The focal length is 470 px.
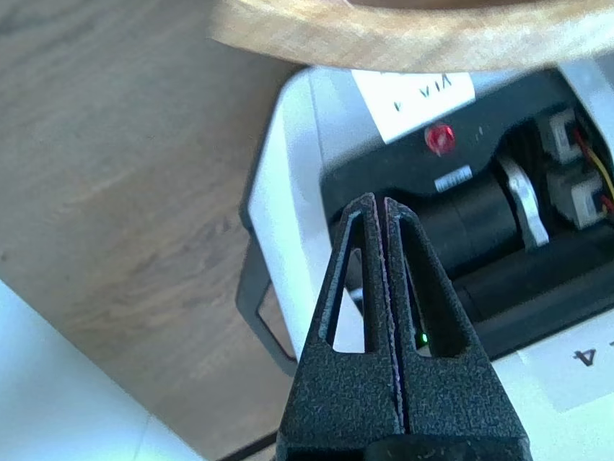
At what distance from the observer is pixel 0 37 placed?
68.1 cm

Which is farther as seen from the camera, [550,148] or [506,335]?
[550,148]

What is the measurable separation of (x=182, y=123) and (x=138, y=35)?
0.435ft

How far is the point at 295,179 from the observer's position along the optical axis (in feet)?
1.636

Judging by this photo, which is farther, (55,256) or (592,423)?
(55,256)

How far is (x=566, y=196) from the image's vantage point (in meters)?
0.580

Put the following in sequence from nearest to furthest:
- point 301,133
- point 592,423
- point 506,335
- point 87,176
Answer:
1. point 592,423
2. point 506,335
3. point 301,133
4. point 87,176

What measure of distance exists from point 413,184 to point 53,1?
0.553 meters

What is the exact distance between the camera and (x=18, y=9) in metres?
0.668

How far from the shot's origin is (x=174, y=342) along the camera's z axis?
0.904 m

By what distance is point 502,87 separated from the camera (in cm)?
47.1

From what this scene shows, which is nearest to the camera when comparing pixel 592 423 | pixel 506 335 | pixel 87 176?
pixel 592 423

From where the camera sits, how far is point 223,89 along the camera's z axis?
2.344 feet

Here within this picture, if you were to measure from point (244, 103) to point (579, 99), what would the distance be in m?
0.457

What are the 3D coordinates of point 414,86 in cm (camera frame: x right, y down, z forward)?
(10.8, -14.5, 46.5)

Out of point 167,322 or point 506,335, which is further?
point 167,322

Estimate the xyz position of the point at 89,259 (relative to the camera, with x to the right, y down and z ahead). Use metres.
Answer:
(-0.367, 0.048, 0.827)

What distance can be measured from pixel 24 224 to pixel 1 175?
85mm

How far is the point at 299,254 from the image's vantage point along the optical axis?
1.752 feet

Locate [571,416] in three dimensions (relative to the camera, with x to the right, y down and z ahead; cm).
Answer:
(11.3, 7.9, 19.3)

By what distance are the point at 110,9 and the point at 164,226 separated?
331mm

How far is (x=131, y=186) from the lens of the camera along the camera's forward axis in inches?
30.47

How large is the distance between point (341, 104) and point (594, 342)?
32.7 centimetres
